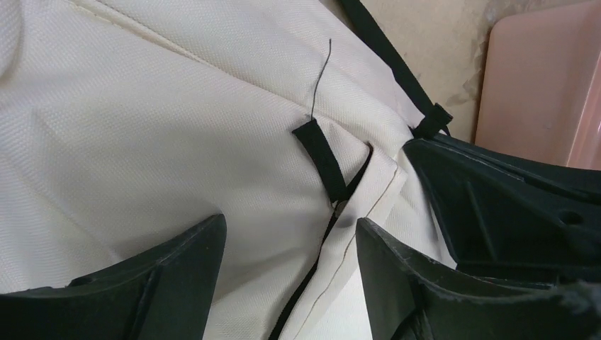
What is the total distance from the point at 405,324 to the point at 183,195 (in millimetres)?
100

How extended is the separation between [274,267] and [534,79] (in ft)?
0.96

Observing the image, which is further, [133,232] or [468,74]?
[468,74]

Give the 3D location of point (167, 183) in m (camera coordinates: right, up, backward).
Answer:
(-0.057, -0.005, -0.127)

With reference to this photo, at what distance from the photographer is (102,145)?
0.11 meters

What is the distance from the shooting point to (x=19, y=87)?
10.2 centimetres

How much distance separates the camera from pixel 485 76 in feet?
1.08

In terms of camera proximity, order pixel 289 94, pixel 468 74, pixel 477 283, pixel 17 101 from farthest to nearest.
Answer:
pixel 468 74 → pixel 289 94 → pixel 17 101 → pixel 477 283

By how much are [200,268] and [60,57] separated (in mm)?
89

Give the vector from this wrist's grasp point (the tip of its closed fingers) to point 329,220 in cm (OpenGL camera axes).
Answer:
(2.1, -0.2, -1.8)

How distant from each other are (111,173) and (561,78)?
1.103ft

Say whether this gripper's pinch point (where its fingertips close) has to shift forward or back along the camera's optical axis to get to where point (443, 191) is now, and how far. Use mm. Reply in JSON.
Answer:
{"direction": "forward", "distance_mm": 29}

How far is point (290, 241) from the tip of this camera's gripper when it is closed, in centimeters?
1.8

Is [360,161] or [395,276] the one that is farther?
[360,161]

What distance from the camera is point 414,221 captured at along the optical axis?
0.644 feet

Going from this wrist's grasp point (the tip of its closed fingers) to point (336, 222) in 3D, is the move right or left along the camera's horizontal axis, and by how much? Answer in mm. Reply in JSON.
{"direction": "right", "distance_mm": 24}

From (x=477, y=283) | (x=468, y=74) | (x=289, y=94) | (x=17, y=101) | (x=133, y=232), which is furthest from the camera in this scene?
(x=468, y=74)

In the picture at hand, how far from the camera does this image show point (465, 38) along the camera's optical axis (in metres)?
0.31

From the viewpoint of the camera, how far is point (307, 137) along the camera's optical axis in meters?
0.15

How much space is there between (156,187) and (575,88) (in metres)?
0.32

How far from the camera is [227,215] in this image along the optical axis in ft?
0.48

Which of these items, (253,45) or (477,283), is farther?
(253,45)

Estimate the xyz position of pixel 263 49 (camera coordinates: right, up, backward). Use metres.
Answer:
(-0.019, 0.055, -0.138)

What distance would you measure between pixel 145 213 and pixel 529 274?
0.19 metres

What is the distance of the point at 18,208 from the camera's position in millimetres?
107

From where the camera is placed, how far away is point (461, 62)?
12.57 inches

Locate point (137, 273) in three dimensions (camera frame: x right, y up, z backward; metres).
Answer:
(-0.042, -0.026, -0.077)
